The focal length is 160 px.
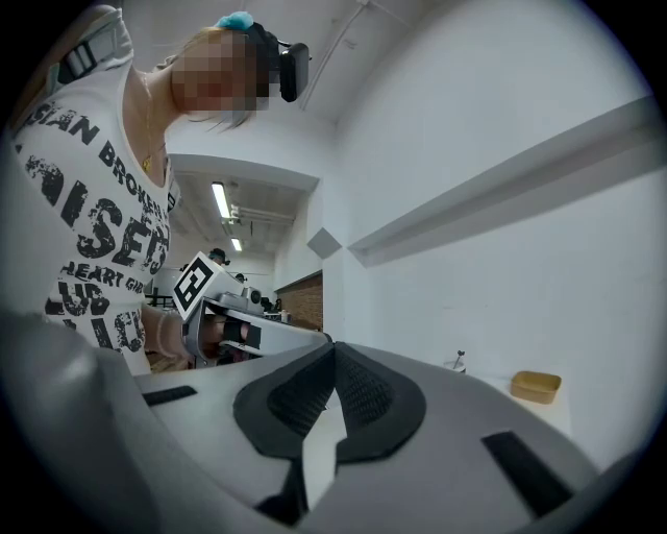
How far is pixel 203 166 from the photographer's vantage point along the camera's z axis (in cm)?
104.2

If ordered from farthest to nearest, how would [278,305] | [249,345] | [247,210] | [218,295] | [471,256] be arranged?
[278,305]
[247,210]
[471,256]
[218,295]
[249,345]

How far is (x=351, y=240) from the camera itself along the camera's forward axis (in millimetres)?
1120

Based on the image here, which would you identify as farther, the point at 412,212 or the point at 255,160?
the point at 255,160

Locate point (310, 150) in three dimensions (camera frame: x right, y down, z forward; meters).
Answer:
(-0.260, -1.188, 1.394)

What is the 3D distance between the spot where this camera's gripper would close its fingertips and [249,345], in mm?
74

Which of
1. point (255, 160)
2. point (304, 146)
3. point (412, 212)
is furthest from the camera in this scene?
point (304, 146)

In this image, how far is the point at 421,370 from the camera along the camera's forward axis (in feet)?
0.206

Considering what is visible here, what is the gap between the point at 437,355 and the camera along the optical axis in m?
0.619

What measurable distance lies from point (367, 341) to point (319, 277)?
4.156 feet

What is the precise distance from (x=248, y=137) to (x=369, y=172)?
122.9 cm

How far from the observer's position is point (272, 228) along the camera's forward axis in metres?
4.521

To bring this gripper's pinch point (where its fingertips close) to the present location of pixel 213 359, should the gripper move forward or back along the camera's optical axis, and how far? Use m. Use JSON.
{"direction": "forward", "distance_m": 0.019}

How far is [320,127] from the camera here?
154.1cm

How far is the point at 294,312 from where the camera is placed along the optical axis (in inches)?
133.85

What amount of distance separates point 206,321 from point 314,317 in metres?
2.248

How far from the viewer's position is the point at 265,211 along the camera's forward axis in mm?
3483

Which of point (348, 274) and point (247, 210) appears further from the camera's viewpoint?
point (247, 210)

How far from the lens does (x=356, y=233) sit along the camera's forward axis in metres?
1.061

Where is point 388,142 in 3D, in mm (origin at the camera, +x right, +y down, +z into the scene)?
(334, -782, 813)

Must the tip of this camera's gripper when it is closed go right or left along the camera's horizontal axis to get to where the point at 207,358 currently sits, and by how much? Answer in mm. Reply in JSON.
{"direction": "left", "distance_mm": 123}

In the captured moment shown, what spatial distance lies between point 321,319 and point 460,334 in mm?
1694

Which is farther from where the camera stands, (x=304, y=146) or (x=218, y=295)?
(x=304, y=146)

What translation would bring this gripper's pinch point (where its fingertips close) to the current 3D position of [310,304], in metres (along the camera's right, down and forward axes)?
(-0.399, 0.557, 2.364)

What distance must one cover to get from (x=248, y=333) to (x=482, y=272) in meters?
0.762

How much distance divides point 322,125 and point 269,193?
1.912 m

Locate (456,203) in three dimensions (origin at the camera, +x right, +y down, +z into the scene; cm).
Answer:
(54.8, -28.1, 57.7)
